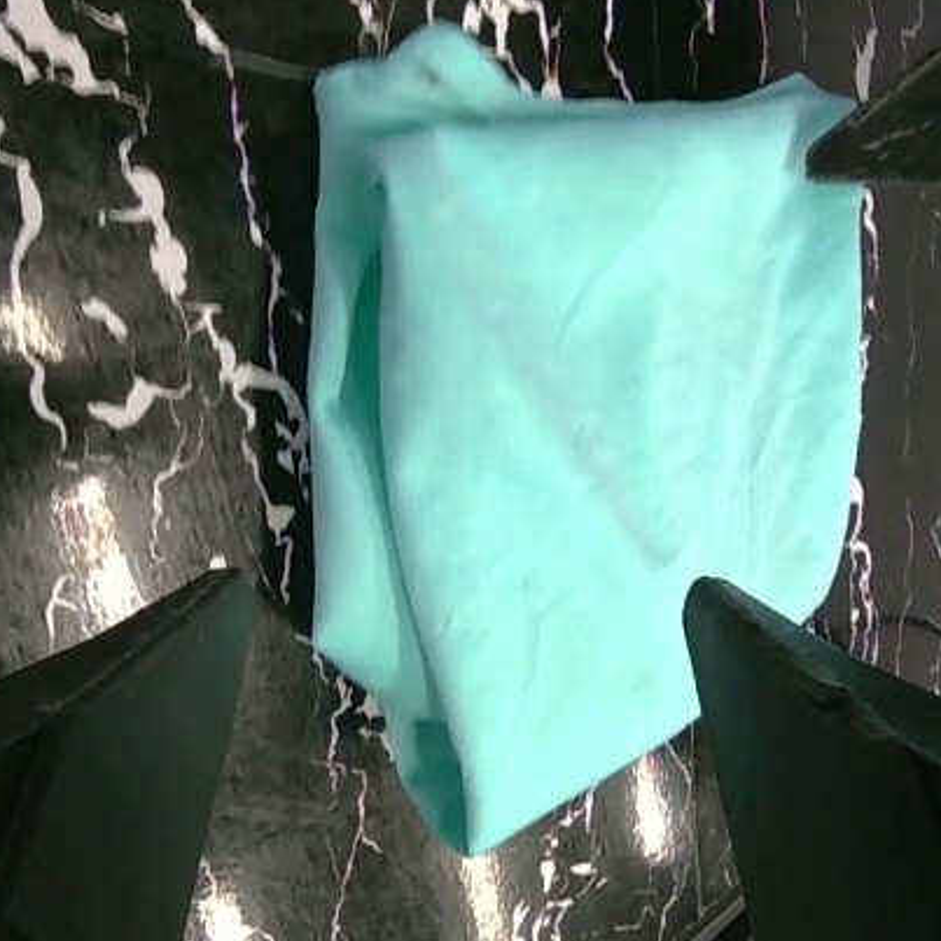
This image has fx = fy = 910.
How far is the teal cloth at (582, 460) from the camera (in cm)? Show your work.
True size ~ 20.2 cm
Edges: (575, 795), (590, 101)
Size in the image = sqrt((590 - 575)**2 + (795 - 101)**2) = 694 px
Distance from the camera = focal length * true size / size in the image = 910 * 20.2 / 694 = 26.5 cm
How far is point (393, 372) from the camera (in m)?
0.215
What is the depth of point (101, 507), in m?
0.212
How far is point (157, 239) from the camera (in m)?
0.208
